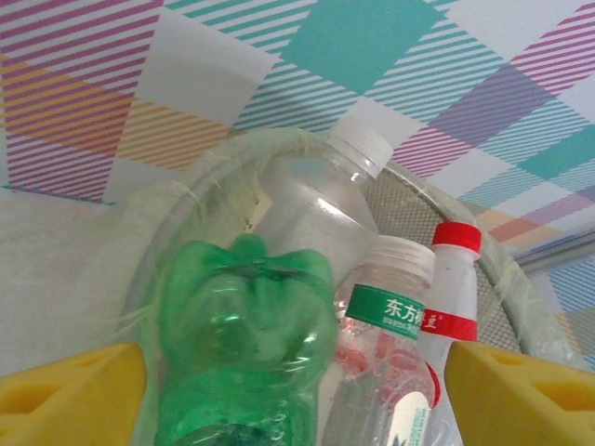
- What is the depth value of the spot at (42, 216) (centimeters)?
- 37.7cm
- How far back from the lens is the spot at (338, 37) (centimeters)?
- 26.8cm
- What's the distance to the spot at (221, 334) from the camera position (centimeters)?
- 13.2cm
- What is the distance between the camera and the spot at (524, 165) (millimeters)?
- 461mm
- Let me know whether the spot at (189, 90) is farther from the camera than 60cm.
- No
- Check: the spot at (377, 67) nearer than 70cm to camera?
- Yes
